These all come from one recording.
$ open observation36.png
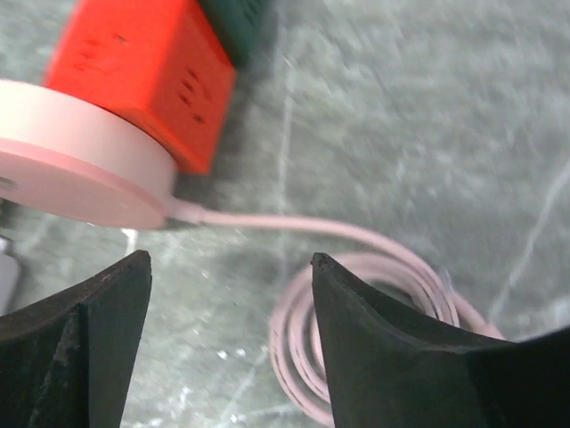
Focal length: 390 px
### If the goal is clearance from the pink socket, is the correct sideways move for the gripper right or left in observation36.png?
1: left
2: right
2

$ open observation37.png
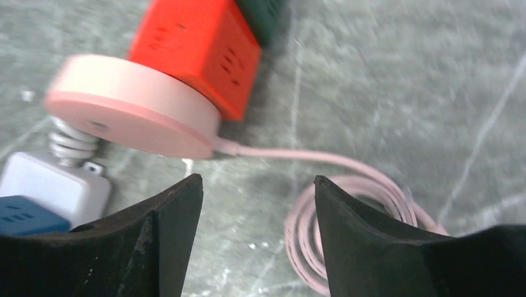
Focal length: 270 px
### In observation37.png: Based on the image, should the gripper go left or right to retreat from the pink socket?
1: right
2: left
1

